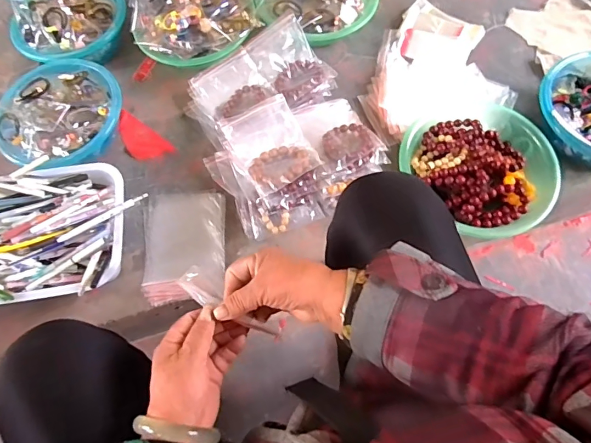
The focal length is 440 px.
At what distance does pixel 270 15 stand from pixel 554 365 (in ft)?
2.461

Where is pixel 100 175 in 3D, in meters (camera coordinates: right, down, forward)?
(-0.324, -0.079, 0.714)

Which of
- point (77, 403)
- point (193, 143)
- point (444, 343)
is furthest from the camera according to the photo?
point (193, 143)

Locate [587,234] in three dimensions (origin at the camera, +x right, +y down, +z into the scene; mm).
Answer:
(593, 23, 903)

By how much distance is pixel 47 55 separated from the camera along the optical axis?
808 mm

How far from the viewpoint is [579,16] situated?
34.76 inches

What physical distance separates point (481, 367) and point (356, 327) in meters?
0.098

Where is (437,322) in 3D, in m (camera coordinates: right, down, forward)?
(0.112, 0.078, 0.352)

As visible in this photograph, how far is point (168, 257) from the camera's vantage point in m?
0.723

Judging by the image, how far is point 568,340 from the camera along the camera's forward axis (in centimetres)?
31.3

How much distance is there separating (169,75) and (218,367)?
2.040 ft

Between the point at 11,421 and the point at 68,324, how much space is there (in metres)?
0.095

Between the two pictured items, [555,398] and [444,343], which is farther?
[444,343]

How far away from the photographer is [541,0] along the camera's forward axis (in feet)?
2.952

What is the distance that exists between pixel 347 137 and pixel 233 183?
0.674 feet

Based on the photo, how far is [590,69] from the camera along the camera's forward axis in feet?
2.656

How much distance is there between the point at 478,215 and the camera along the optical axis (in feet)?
2.242

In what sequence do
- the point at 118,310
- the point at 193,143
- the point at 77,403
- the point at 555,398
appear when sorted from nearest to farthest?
the point at 555,398 → the point at 77,403 → the point at 118,310 → the point at 193,143

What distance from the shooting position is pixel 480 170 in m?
0.681

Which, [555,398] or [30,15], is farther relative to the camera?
[30,15]

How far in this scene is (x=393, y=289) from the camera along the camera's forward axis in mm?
370

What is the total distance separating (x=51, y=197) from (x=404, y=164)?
0.555 m

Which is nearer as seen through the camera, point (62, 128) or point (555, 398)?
point (555, 398)
